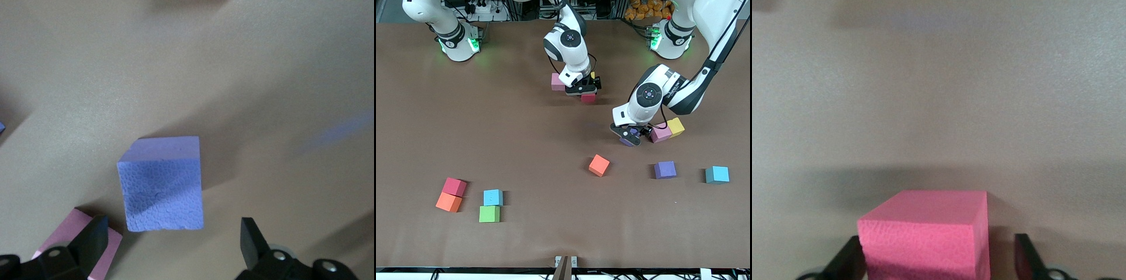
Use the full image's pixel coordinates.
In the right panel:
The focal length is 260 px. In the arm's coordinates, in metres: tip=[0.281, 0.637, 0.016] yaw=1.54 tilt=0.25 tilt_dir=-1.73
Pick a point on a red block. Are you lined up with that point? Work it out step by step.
Red block: pixel (924, 241)
Where the gripper would land: (941, 239)
Error right in the picture ~ 0.006 m (measured in the arm's xy plane; from this camera angle, the point appears left of the landing spot)
Error up in the picture ~ 0.019 m
Picture right, in the arm's axes = (cos(yaw), sin(yaw)) = (cos(1.54), sin(1.54)) = (0.031, 1.000)
Picture up, in the arm's axes = (-sin(yaw), cos(yaw)) = (-1.000, 0.031)
Move = error right * picture right + error up * picture up = 0.006 * (0.031, 1.000) + 0.019 * (-1.000, 0.031) = (-0.019, 0.007) m
Target = tip + move = (0.281, 0.637) + (-0.019, 0.007) = (0.262, 0.644) m
Length of the move = sqrt((-0.019)**2 + 0.007**2) = 0.02025 m
Lined up (within 0.02 m)? 0.02025 >= 0.02, so no
